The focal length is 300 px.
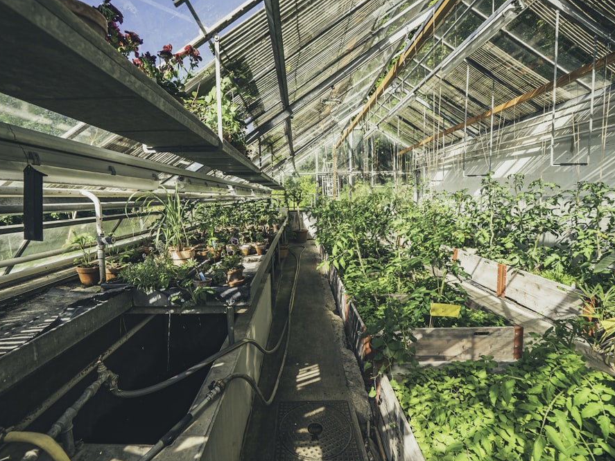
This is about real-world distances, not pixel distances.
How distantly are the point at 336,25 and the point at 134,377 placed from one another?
4.36 meters

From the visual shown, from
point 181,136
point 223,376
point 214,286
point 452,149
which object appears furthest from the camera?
point 452,149

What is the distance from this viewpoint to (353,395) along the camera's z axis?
2890 millimetres

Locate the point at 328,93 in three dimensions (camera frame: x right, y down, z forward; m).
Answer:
(0.49, -3.12, 6.78)

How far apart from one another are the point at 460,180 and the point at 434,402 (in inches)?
422

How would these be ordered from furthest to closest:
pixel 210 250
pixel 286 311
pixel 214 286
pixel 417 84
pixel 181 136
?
1. pixel 417 84
2. pixel 286 311
3. pixel 210 250
4. pixel 214 286
5. pixel 181 136

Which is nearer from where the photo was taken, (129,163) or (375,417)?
(129,163)

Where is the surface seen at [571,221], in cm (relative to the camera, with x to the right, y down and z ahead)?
(390, -14, 448)

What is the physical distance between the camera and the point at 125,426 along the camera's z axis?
7.82ft

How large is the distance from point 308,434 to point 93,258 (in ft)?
8.08

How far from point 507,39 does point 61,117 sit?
6.76 metres

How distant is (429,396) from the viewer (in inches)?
76.4

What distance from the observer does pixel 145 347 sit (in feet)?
9.76

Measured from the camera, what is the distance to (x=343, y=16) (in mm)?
3454

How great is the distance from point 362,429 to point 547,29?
6.21 m

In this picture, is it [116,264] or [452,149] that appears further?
[452,149]

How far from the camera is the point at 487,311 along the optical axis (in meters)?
3.99

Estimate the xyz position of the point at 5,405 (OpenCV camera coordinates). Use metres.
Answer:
(-1.64, 0.95, 1.61)

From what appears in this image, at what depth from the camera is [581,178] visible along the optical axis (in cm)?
610

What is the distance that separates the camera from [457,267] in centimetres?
274

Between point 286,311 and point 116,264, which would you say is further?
point 286,311

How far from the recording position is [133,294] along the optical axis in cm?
221

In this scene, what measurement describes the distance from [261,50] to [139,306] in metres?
2.74
